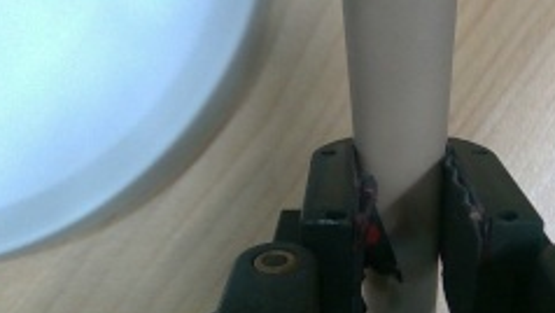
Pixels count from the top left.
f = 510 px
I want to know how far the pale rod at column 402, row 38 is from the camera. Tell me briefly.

The pale rod at column 402, row 38 sits 0.08 meters from the camera.

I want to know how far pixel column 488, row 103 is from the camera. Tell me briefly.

Pixel column 488, row 103 sits 0.15 meters from the camera.

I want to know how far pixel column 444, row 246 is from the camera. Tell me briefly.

Pixel column 444, row 246 sits 0.09 meters from the camera.

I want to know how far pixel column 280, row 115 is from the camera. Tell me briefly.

Pixel column 280, row 115 sits 0.16 meters from the camera.

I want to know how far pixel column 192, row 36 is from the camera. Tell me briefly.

Pixel column 192, row 36 sits 0.16 meters from the camera.

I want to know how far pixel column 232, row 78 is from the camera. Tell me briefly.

Pixel column 232, row 78 sits 0.16 meters from the camera.

